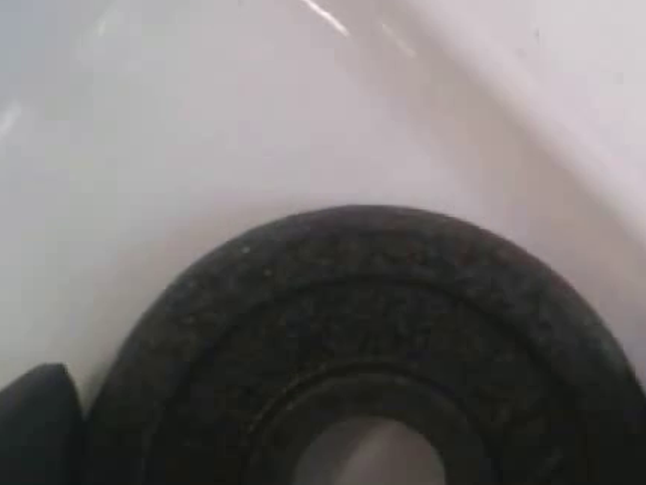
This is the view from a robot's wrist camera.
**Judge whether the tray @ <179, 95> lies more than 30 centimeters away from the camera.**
no

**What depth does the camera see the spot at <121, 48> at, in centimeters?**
~12.7 centimeters

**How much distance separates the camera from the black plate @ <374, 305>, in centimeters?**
~10.5 centimeters

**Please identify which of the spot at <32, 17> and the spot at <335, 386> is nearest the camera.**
the spot at <335, 386>

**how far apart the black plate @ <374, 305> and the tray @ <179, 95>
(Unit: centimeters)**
~5.0 centimeters

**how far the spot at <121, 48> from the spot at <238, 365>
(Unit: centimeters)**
~5.8 centimeters

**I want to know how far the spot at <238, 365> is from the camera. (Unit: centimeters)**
~10.6 centimeters

